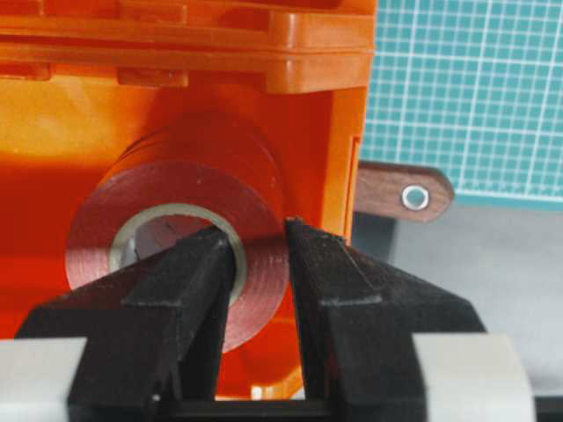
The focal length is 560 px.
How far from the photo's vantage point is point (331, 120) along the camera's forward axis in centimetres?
17.8

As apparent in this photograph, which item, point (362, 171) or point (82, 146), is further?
point (362, 171)

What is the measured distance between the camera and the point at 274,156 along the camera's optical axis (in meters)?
0.210

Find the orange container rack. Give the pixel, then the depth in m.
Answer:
(317, 53), 0.147 m

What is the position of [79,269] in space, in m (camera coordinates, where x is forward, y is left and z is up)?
(0.159, 0.054, -0.018)

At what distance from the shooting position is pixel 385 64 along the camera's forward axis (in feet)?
1.365

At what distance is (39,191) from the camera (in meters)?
0.233

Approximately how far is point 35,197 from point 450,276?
1.164 ft

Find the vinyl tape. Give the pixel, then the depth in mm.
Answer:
(177, 188), 154 mm

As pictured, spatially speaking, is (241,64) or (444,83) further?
(444,83)

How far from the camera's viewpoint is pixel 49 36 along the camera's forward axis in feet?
0.461

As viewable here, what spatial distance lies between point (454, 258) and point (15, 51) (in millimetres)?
404

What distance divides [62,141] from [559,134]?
35.9 cm

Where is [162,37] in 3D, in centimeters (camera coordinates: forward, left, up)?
(13.9, 2.7, 4.2)

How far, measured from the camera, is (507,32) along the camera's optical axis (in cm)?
40.1

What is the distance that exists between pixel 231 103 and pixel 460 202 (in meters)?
0.286

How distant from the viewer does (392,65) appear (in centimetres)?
41.6

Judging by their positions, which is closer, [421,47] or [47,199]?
[47,199]

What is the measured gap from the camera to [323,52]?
149mm
